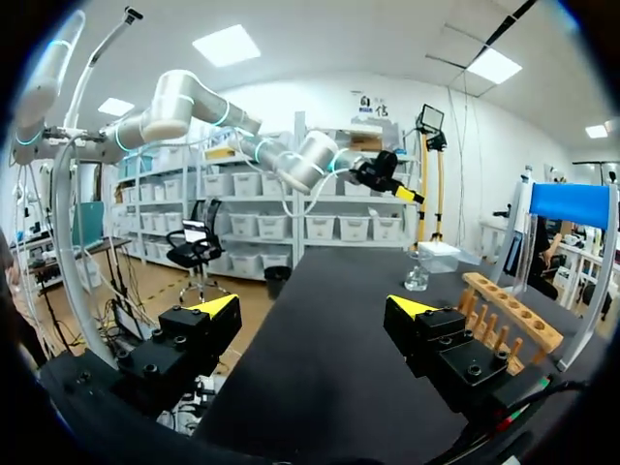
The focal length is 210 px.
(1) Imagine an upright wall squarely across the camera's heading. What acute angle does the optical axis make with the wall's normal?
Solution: about 10°
